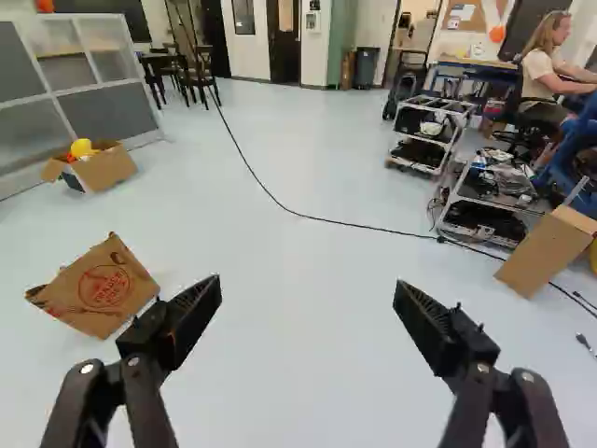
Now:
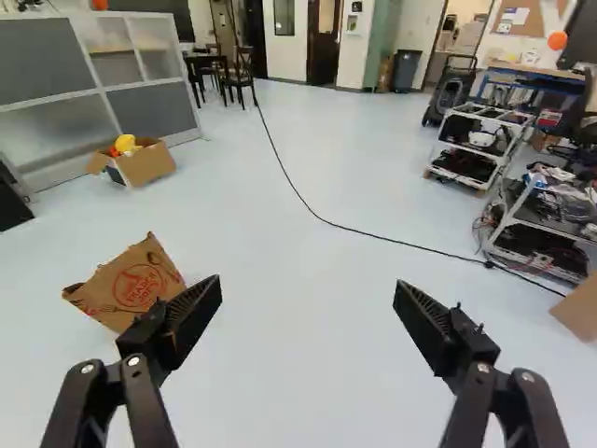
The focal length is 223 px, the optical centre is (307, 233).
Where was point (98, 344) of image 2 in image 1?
[70, 346]
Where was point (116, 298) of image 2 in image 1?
[81, 299]
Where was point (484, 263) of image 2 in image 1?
[437, 239]
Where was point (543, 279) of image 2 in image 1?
[487, 248]
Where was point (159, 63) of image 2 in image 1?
[113, 65]
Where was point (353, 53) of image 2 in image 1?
[314, 51]
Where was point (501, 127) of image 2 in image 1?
[447, 116]
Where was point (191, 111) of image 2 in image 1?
[151, 113]
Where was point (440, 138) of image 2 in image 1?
[395, 129]
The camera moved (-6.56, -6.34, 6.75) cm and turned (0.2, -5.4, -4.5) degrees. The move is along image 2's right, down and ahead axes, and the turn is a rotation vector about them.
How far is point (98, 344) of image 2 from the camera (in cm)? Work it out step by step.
Match in image 1: (70, 346)
Lens distortion: too large to triangulate
Depth by eye ≈ 97.1 cm
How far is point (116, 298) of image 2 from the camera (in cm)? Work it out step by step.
Match in image 1: (81, 299)
Lens distortion: small
Corrected for the turn = (81, 299) rotated by (-0.2, 5.4, 4.5) degrees = (116, 279)
Disparity in y = 279 - 298 = -19 px
Pixels from centre = 279 - 233 = 46 px
Depth = (focal length · move down - pixels from centre · move ahead) / disparity = (223 · (-6.34) - 46 · 6.75) / (-19) = (-1413.82 - 310.5) / (-19) = -1724.32 / (-19) = 90.8 cm
